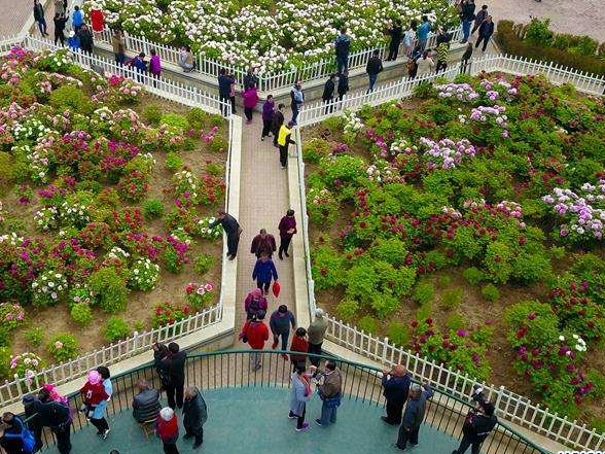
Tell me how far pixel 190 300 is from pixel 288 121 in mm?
7318

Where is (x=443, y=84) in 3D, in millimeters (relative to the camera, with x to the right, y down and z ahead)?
(3959, -3996, 17997)

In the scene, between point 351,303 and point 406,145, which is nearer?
point 351,303

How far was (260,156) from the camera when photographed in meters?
16.5

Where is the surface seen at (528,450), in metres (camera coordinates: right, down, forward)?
(3.55, 3.52, 10.20)

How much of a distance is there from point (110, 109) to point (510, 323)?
11079mm

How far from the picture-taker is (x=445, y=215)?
1386 cm

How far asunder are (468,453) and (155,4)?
1747 cm

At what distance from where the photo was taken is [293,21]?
2063 cm

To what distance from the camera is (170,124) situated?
16.2 meters

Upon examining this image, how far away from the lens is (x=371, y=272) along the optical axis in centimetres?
1258

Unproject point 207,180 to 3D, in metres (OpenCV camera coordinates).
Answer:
(-2.22, -1.08, 14.51)

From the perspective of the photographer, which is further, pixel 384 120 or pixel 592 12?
pixel 592 12

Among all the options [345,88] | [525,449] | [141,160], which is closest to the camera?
[525,449]

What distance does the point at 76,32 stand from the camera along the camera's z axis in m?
19.0

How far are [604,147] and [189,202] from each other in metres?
10.4

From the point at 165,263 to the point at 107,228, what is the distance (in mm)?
1459

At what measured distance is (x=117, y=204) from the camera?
13752mm

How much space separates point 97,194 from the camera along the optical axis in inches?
548

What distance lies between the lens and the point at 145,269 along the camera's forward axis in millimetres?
12139

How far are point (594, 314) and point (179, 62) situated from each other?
43.6ft

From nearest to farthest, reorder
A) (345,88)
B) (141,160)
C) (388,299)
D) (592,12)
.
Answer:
(388,299) → (141,160) → (345,88) → (592,12)

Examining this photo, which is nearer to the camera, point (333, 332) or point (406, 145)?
point (333, 332)
